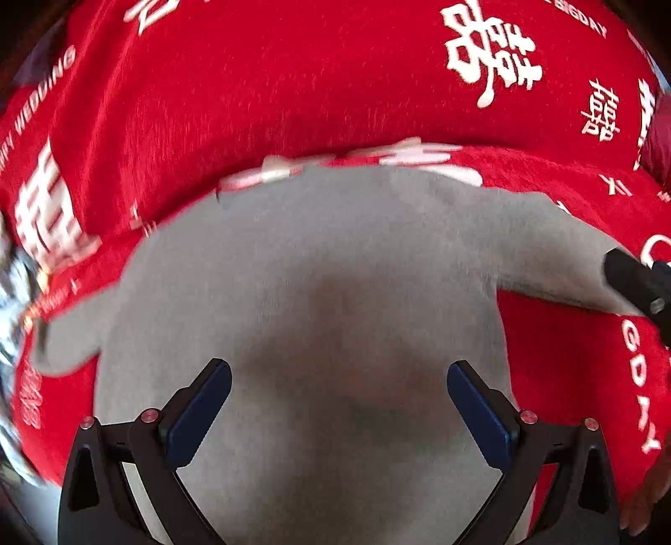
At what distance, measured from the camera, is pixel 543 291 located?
0.554ft

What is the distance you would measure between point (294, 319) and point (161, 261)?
0.215 m

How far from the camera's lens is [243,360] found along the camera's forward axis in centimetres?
18.9

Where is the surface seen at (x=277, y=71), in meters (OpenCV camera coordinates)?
(-0.071, -0.252, 0.220)

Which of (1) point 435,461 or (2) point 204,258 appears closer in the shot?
(1) point 435,461

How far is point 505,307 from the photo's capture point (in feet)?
0.559

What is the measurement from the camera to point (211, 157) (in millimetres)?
281

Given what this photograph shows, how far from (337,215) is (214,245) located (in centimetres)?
14.4

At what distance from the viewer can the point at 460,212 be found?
0.237 metres

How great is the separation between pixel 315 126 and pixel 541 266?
0.292m

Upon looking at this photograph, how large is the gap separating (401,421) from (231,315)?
0.532 ft

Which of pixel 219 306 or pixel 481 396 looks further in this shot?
pixel 219 306

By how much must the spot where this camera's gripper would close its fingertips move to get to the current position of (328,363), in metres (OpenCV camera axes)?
(-0.006, 0.021, 0.047)

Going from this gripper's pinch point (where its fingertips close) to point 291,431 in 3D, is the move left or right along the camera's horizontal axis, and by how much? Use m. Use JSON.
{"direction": "left", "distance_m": 0.031}

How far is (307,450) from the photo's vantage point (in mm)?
147

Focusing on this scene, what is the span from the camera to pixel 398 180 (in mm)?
286

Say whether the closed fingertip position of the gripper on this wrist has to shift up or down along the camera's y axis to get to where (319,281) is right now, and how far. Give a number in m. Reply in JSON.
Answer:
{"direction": "up", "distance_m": 0.038}

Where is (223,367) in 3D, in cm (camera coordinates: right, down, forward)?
(-5.1, 3.7, 10.4)

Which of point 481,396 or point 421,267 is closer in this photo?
point 481,396

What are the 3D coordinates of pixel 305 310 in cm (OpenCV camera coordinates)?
(-2.6, 2.0, 20.4)

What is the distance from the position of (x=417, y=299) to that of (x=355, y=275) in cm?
5.5

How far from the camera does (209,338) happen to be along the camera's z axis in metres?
0.204

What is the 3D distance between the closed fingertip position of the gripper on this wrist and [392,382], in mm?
58

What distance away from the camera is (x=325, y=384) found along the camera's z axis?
0.170 m

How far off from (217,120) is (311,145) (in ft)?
0.424

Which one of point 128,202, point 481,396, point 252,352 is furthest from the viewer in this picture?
point 128,202

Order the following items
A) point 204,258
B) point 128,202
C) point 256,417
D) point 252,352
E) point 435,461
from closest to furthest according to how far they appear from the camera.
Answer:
point 435,461
point 256,417
point 252,352
point 204,258
point 128,202
